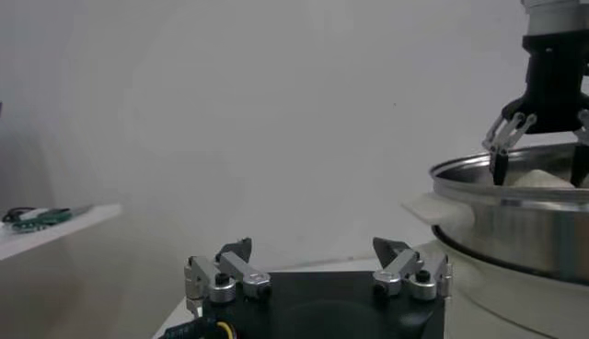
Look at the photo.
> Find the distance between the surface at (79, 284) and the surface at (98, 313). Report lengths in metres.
0.085 m
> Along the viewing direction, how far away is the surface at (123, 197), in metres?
0.682 m
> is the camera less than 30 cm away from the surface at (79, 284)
no
